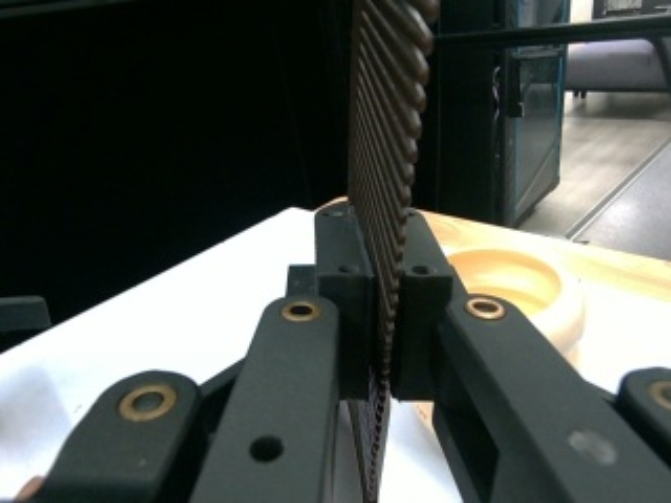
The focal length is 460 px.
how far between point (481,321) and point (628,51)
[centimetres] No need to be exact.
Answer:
about 339 centimetres
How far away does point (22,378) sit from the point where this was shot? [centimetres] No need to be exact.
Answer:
about 41 centimetres
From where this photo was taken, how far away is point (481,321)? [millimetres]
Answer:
about 73 millimetres
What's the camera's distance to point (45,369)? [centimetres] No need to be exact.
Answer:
about 42 centimetres
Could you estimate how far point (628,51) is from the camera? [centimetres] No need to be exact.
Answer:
about 272 centimetres
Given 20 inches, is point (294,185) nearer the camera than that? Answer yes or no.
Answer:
no
